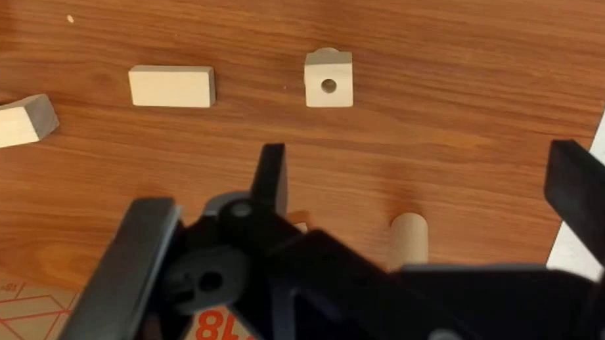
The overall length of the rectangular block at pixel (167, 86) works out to 6.4 cm.
